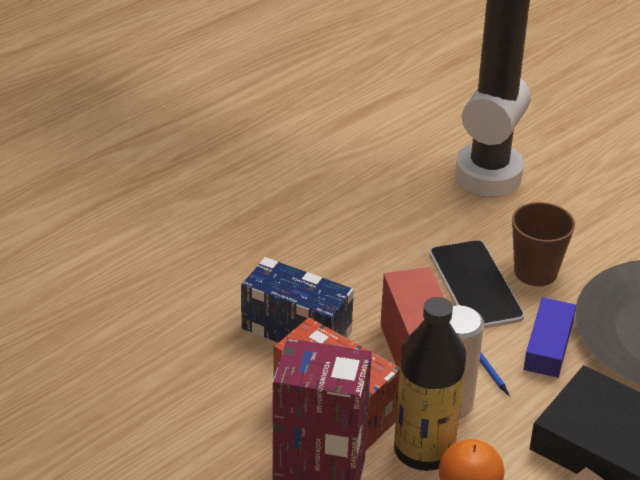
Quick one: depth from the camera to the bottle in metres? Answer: 1.53 metres
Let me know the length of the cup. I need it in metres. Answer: 0.11 metres
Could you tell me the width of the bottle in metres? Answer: 0.07 metres
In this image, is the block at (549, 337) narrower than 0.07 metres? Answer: yes
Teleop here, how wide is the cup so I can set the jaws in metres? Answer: 0.07 metres
